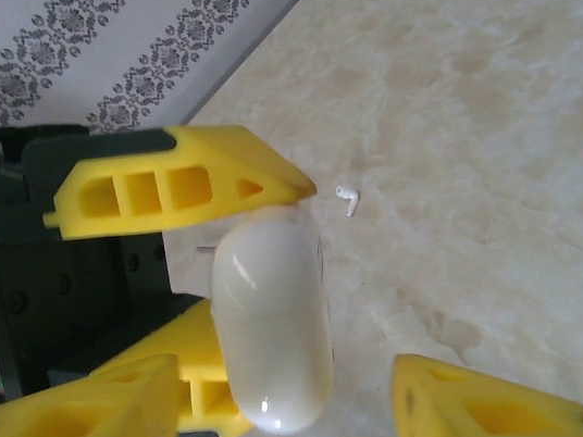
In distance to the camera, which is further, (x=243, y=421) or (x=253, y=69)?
(x=253, y=69)

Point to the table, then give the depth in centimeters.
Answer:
(501, 112), 38.7 centimeters

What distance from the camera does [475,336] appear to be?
311 millimetres

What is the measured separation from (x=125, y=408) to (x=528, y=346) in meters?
0.296

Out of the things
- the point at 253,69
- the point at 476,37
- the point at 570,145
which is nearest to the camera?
the point at 570,145

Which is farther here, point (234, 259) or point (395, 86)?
point (395, 86)

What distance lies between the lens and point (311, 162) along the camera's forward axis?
48.6 centimetres

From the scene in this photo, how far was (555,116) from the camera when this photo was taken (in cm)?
35.8

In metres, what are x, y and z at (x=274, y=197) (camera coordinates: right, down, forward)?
(-0.004, -0.005, 0.105)

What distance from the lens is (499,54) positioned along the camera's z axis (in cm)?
41.8

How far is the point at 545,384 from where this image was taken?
0.276 meters

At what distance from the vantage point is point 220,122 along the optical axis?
0.627m

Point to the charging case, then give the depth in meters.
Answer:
[268, 328], 0.087 meters

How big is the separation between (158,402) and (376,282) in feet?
1.022

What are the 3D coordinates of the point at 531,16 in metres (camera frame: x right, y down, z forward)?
(0.237, -0.199, 0.420)

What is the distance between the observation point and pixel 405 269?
1.196ft

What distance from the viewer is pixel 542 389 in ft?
0.903

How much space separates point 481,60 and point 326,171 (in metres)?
0.190
